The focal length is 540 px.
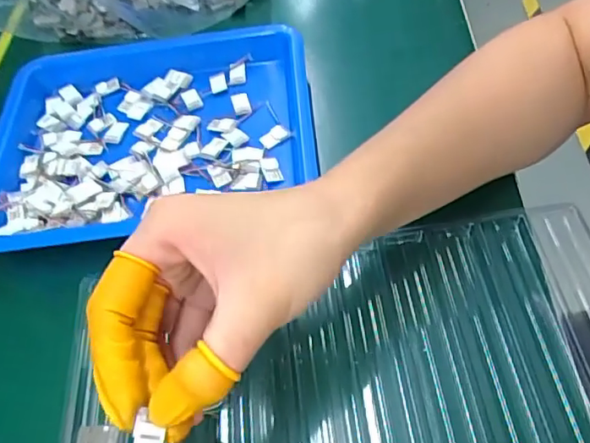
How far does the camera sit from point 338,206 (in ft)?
0.719

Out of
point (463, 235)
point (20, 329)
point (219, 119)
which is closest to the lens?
point (463, 235)

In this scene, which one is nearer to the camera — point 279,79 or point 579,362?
point 579,362

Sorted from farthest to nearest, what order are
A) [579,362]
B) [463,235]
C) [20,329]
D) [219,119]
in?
[219,119] > [20,329] > [463,235] > [579,362]

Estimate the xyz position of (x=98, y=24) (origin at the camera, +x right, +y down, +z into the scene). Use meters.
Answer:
(-0.166, -0.167, 0.455)

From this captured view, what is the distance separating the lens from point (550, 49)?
319 mm

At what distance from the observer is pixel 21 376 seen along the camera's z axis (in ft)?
1.076

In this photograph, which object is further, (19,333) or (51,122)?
(51,122)

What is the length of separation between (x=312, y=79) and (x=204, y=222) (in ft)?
1.339

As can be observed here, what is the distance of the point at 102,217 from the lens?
1.115 ft

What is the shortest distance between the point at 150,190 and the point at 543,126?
247 millimetres

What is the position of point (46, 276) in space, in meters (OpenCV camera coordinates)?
(-0.156, 0.034, 0.346)

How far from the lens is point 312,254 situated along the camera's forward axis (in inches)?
8.21

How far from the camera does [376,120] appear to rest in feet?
2.099

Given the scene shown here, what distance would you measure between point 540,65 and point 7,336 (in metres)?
0.364

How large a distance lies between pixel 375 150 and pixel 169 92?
0.208 metres

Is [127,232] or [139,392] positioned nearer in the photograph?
[139,392]

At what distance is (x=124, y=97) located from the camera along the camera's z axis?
403 mm

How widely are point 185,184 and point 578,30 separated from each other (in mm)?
265

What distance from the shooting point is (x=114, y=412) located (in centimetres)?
19.7

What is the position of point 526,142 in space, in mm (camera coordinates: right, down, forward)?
(135, -46, 309)

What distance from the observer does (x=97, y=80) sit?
0.419 meters

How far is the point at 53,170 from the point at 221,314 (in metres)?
0.227
